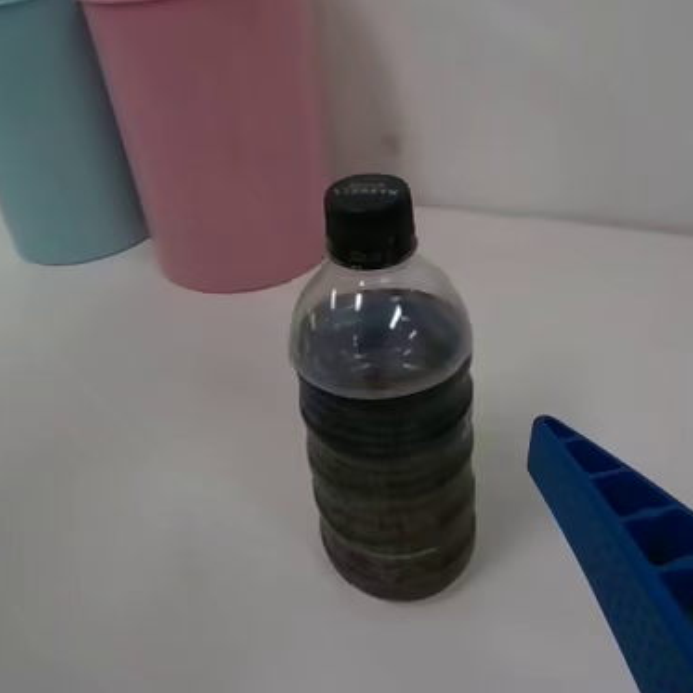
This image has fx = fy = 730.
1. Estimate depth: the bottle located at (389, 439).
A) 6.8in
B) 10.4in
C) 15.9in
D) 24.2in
B)
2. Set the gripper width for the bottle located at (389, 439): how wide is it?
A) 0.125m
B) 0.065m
B)
